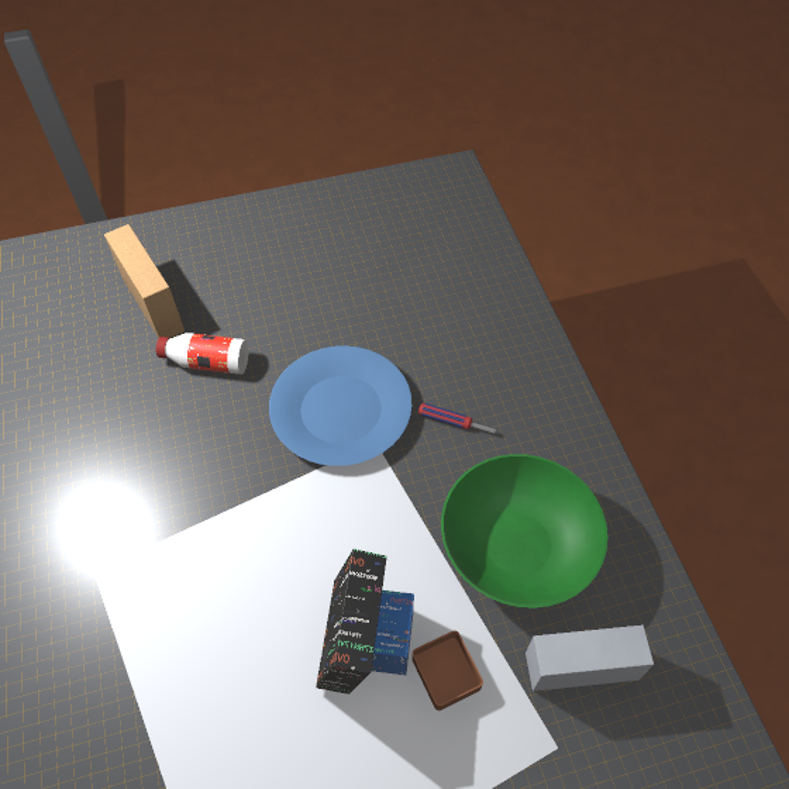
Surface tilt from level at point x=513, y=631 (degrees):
0
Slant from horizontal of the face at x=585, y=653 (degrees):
0
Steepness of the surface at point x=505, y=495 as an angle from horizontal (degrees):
35
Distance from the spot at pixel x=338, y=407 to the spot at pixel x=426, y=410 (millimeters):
120
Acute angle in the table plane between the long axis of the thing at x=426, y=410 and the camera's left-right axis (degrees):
20
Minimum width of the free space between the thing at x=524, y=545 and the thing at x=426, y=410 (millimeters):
71
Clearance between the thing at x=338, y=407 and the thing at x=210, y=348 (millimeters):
53
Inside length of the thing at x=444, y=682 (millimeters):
63
